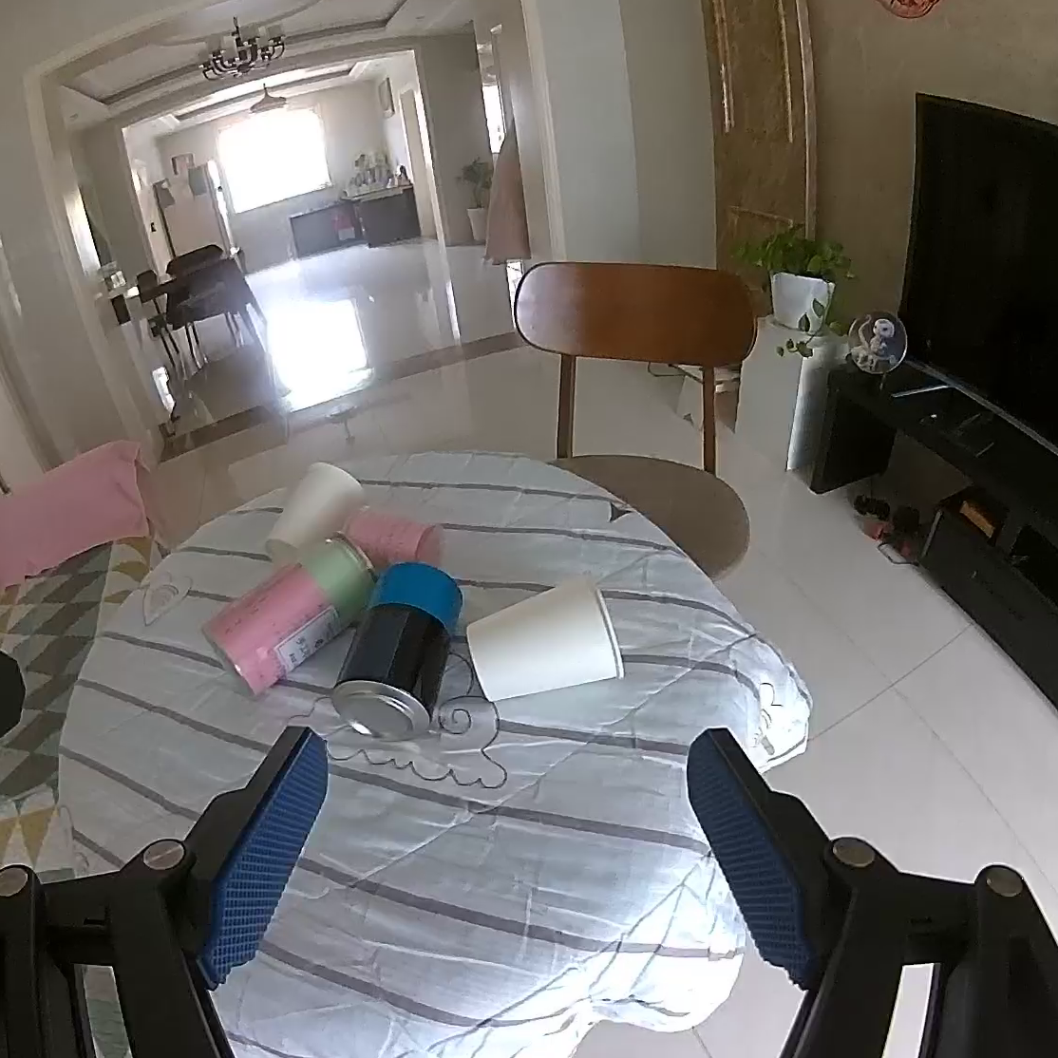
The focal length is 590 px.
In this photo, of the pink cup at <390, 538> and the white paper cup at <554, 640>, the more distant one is the pink cup.
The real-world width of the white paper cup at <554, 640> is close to 6 cm.
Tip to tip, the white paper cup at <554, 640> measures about 9 cm.
